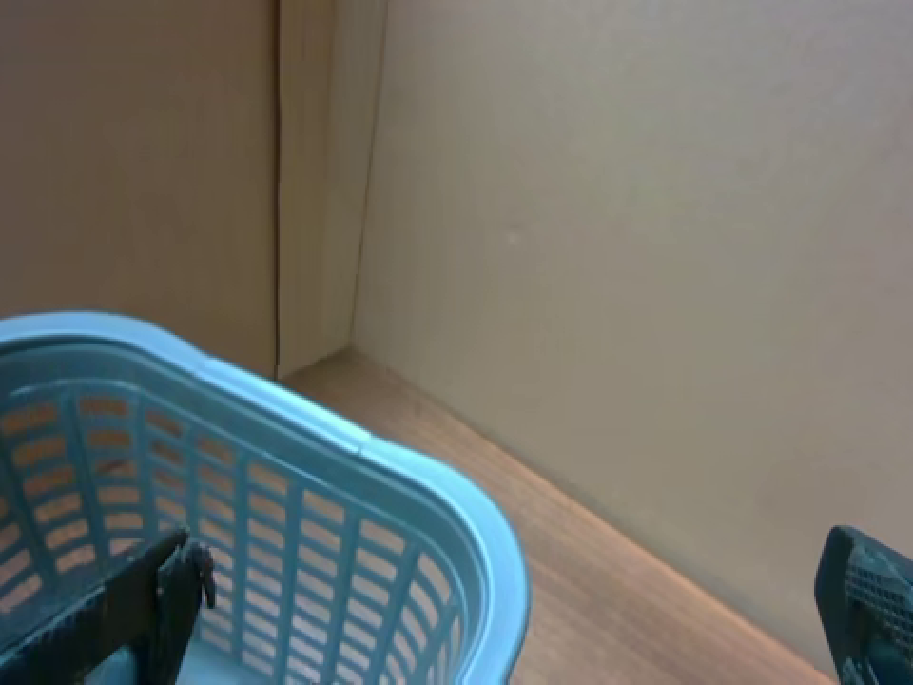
To be level with the blue basket located at 94,436, the gripper must still advance 8.9 inches.
The sideways correction needed to align the end effector with the blue basket located at 94,436 is 9.5 inches to the left.
